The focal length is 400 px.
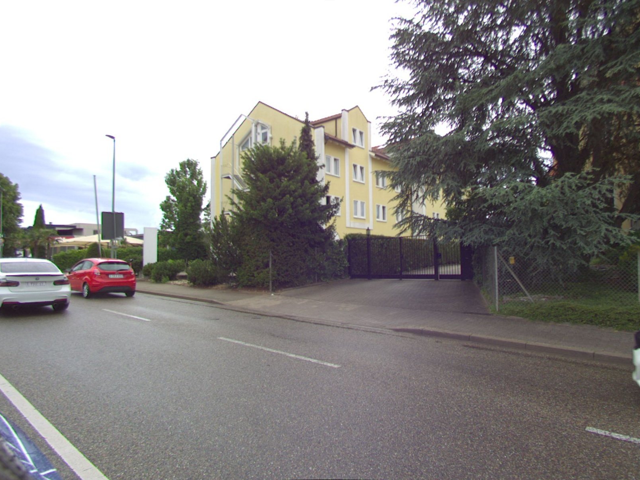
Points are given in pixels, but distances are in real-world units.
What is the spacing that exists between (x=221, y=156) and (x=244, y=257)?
22.0 m

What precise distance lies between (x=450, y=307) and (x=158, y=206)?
3787 cm

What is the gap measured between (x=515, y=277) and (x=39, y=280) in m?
11.9

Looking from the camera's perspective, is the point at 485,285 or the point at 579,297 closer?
the point at 579,297

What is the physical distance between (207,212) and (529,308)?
43.2m

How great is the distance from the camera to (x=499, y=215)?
1204 cm

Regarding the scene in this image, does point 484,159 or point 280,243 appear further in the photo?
point 280,243

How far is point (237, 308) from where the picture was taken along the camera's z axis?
12536 mm

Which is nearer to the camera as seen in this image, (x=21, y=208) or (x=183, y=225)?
(x=183, y=225)

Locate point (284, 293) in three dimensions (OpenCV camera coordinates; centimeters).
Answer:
(-132, 195, 1500)

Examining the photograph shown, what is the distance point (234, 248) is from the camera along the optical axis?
53.1 feet

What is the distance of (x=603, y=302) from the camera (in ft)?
27.6

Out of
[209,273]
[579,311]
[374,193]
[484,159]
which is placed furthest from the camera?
[374,193]

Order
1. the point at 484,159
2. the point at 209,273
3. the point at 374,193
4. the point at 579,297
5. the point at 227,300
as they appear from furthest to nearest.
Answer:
the point at 374,193 → the point at 209,273 → the point at 227,300 → the point at 484,159 → the point at 579,297

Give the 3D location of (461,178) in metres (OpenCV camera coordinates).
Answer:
(3.66, -1.55, 10.19)

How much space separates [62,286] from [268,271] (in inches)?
268

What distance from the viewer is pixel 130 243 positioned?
44041 millimetres

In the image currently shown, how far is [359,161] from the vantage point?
117 ft

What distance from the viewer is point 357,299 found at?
13085 mm

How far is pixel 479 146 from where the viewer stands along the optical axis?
964 centimetres

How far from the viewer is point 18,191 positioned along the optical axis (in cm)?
8050

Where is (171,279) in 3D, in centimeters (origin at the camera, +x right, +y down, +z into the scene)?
(-794, 202, 2170)

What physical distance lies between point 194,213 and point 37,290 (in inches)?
1352
